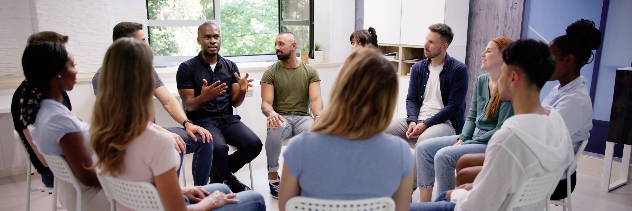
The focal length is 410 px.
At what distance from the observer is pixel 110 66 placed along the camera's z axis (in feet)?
4.38

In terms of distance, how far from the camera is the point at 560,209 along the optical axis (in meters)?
2.73

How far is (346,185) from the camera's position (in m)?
1.24

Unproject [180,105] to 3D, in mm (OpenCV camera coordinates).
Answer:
(-940, 0, 2846)

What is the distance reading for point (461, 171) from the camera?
2.04 m

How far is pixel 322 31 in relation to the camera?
4.96m

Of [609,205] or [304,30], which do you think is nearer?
[609,205]

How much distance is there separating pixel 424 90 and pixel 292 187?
6.44 feet

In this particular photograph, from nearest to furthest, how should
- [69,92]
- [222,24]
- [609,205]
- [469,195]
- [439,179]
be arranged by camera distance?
[469,195], [439,179], [609,205], [69,92], [222,24]

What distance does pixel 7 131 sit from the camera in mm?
3307

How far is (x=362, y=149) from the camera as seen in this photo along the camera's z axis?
4.02ft

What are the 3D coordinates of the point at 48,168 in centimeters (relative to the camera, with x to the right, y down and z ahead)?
(-133, 31, 204)

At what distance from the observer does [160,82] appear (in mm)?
2902

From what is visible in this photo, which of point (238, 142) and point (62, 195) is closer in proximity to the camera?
point (62, 195)

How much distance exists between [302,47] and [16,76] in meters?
2.86

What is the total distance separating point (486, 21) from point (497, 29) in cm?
13

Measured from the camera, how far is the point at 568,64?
2053 millimetres

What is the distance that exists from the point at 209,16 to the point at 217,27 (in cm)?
175

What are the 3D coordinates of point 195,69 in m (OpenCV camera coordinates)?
(-0.86, -0.26, 2.91)

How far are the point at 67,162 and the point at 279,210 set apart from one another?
85 centimetres

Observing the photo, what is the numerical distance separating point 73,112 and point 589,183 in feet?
14.0

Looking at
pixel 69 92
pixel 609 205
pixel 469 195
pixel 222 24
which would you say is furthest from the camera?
pixel 222 24

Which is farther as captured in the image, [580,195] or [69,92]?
[69,92]
